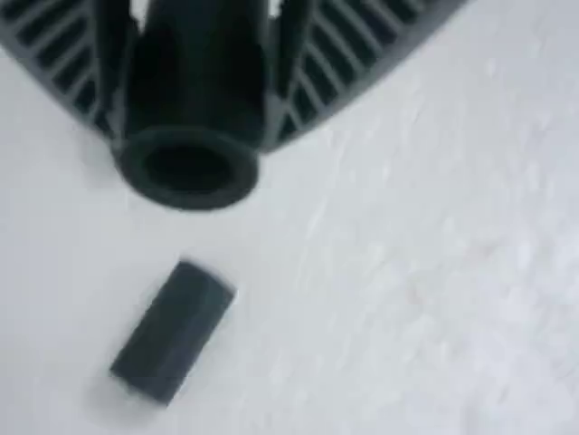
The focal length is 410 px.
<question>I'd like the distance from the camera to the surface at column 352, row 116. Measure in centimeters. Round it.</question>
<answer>24</answer>
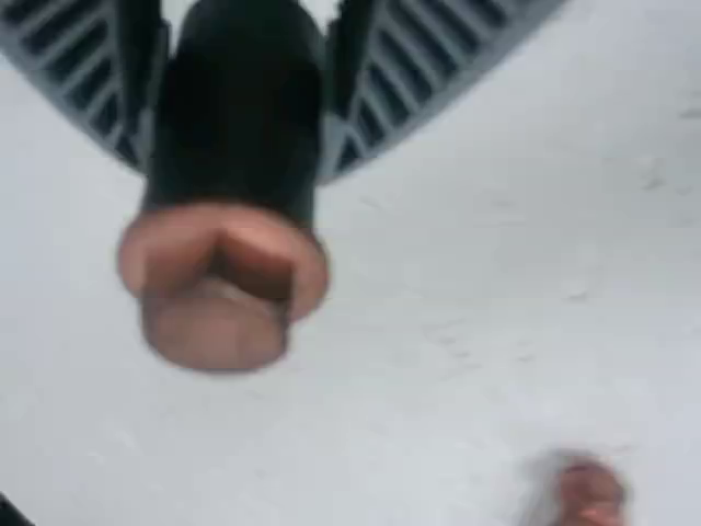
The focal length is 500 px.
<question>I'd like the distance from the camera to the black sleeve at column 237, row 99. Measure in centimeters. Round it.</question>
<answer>10</answer>
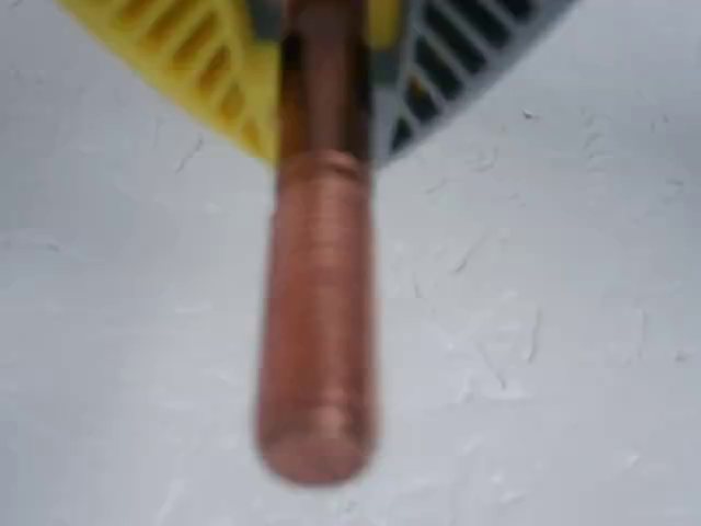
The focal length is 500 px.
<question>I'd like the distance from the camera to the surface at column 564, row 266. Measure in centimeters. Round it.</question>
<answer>21</answer>
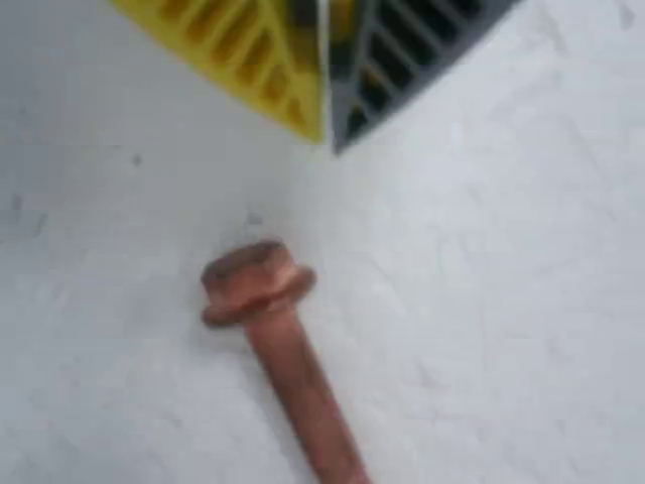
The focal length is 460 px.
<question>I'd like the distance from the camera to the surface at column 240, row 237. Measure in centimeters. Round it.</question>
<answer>16</answer>
